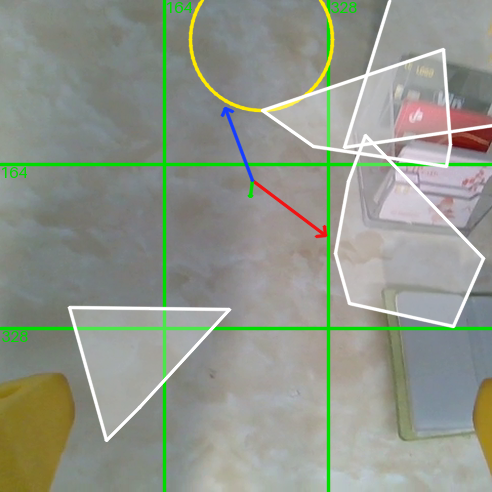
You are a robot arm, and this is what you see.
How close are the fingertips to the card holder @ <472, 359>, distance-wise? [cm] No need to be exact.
26
